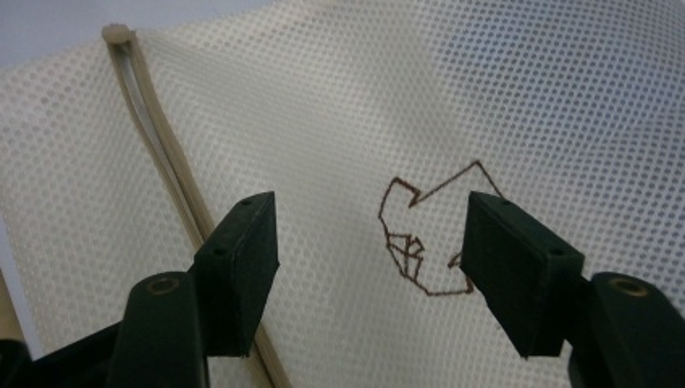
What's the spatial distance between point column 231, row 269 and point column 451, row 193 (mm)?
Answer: about 126 millimetres
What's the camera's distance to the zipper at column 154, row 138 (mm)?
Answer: about 153 millimetres
